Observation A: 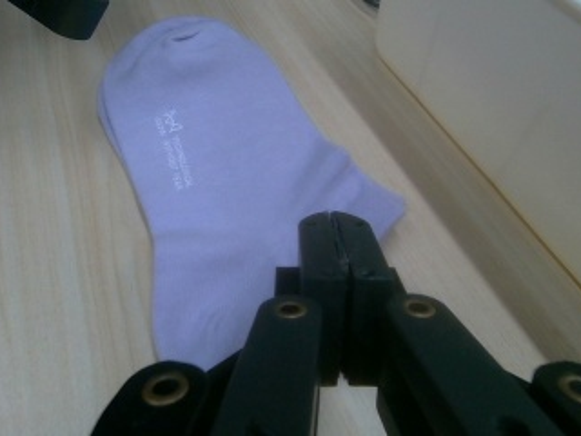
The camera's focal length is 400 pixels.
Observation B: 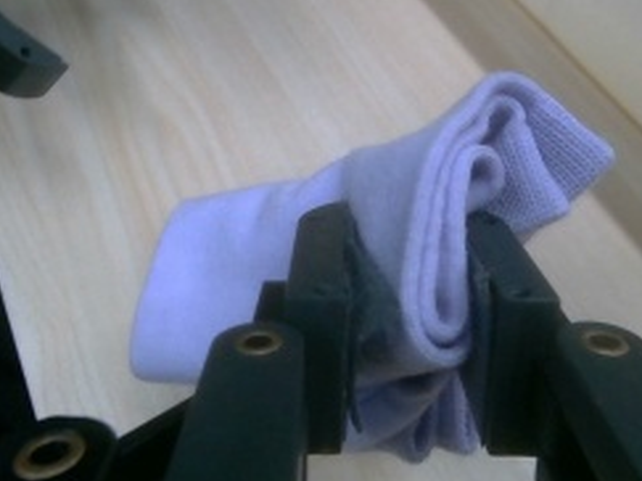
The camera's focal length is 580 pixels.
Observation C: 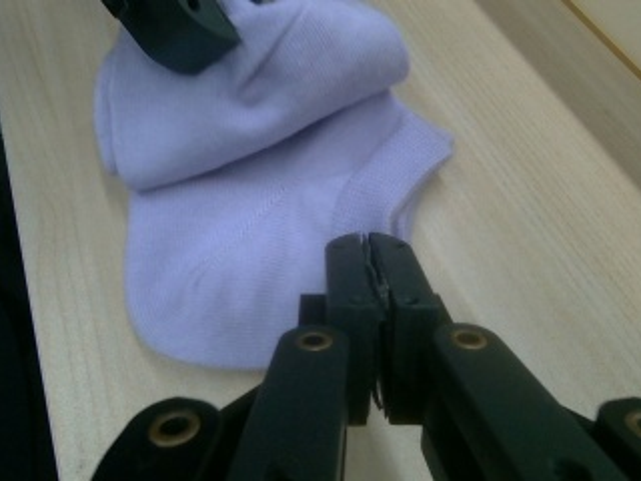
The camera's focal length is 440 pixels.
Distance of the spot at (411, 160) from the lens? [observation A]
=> 0.175 meters
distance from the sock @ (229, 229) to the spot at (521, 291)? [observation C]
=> 0.081 meters
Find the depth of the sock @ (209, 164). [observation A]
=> 0.170 meters
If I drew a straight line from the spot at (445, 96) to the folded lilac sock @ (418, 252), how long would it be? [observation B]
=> 0.136 meters
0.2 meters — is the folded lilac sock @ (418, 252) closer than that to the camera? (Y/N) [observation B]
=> Y
